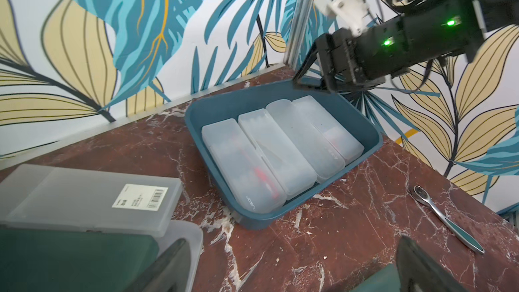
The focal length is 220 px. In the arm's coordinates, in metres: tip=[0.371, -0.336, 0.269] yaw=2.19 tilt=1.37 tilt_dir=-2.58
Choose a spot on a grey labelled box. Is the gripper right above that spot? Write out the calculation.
Grey labelled box: at (77, 197)
Going straight down, the gripper lands: below the image
Error right in the image ≈ -0.226 m
Error up in the image ≈ 0.124 m
Image right, in the arm's axes = (cos(yaw), sin(yaw)) = (cos(2.19), sin(2.19)) = (-0.580, 0.814)
Image up, in the arm's axes = (-sin(yaw), cos(yaw)) = (-0.814, -0.580)
Move = error right · image right + error up · image up = -0.226 · (-0.580, 0.814) + 0.124 · (-0.814, -0.580) = (0.030, -0.256) m
Target = tip + move = (0.371, -0.336) + (0.030, -0.256) = (0.401, -0.592) m
Distance to move = √(0.030² + (-0.256)²) = 0.258 m
Lined up (within 0.02 m)? 0.258 ≥ 0.02, so no
